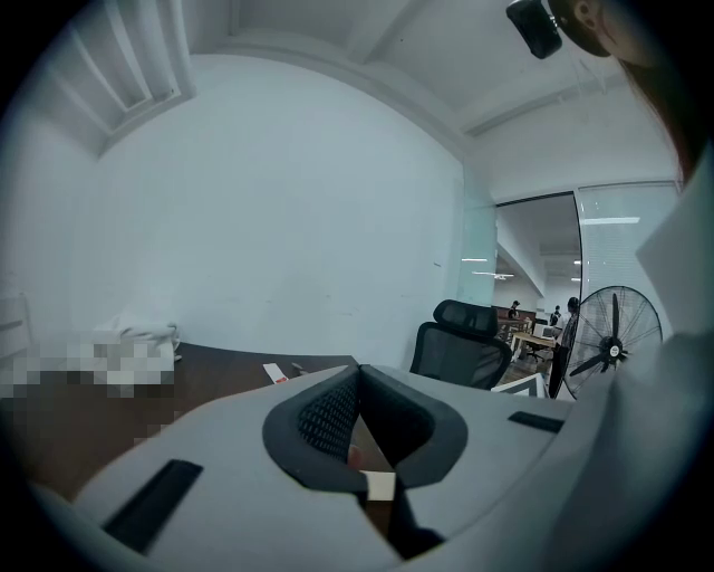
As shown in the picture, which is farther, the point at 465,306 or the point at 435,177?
the point at 435,177

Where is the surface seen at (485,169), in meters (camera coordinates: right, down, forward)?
(1.821, -1.672, 1.792)

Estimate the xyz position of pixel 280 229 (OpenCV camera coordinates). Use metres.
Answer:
(-0.380, -0.274, 0.758)

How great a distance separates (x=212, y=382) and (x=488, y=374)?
1207 millimetres

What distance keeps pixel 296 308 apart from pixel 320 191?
63.3 centimetres

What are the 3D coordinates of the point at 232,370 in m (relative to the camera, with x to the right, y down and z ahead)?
(-0.504, 0.338, 0.543)

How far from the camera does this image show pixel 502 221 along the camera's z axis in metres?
2.223

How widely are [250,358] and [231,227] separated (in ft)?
2.023

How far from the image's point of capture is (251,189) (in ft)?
2.227

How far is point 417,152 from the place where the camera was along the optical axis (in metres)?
1.128

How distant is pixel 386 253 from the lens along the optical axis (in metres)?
1.033

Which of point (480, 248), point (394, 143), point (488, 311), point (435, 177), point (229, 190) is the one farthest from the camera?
point (480, 248)

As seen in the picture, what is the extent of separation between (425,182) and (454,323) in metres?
1.074

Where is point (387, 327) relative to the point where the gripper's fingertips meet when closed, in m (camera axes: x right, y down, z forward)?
(0.182, 0.222, 0.969)

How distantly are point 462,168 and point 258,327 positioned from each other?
227.5cm

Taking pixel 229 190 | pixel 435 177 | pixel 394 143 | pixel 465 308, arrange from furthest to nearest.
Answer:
1. pixel 435 177
2. pixel 394 143
3. pixel 465 308
4. pixel 229 190

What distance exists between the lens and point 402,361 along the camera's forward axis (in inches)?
45.90

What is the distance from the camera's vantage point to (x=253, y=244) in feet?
2.327

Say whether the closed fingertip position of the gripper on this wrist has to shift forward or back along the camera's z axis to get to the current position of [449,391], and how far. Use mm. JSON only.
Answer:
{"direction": "back", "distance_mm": 38}

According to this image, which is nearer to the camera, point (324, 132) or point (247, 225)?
point (247, 225)

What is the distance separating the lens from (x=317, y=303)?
86.2 centimetres

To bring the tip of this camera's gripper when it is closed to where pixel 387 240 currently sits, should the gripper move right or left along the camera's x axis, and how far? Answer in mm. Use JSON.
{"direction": "right", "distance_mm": 174}

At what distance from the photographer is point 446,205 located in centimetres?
129.6

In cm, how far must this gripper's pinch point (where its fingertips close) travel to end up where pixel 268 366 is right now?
73.3

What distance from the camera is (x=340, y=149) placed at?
854 mm

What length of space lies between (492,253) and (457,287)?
2.446 feet

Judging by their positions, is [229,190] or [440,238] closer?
[229,190]
